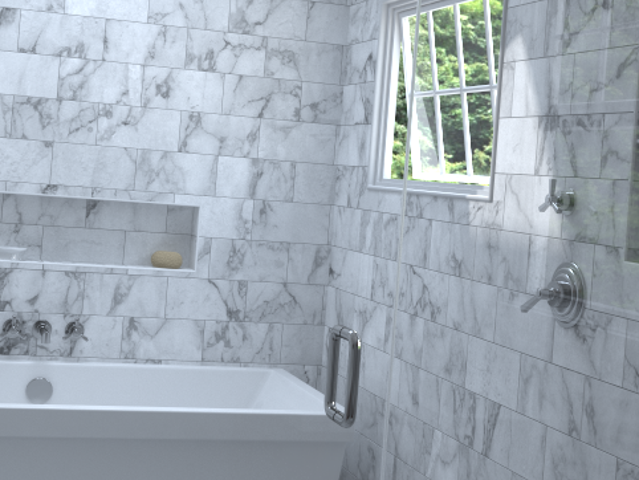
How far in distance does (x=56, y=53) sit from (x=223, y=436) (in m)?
2.50

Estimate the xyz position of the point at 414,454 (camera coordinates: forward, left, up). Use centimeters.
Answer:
(557, -43, -99)

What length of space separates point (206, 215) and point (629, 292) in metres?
2.27

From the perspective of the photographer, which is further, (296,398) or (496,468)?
(296,398)

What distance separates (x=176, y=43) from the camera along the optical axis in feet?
22.0

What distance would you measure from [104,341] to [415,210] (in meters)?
1.73

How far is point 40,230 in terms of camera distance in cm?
617

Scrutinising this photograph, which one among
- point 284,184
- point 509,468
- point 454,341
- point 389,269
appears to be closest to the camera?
point 509,468

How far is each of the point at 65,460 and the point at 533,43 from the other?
3140 mm

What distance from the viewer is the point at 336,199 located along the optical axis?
669 centimetres

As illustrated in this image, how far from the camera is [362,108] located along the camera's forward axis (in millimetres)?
6750

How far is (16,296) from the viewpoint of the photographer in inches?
233

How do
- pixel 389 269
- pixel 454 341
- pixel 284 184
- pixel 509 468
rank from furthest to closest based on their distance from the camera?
pixel 284 184
pixel 389 269
pixel 454 341
pixel 509 468

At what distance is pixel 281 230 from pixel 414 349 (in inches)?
45.0

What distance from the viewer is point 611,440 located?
509 cm

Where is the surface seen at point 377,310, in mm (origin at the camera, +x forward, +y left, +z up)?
(6080, -292, -359)

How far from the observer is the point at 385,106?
6666 millimetres

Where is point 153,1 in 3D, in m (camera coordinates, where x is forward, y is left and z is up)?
(6.75, 0.97, 1.39)

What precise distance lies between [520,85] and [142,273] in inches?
86.0

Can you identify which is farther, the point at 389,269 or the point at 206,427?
the point at 389,269

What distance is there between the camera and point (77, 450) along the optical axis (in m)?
5.05

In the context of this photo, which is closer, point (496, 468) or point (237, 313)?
point (496, 468)

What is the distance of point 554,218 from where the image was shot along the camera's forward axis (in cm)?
562
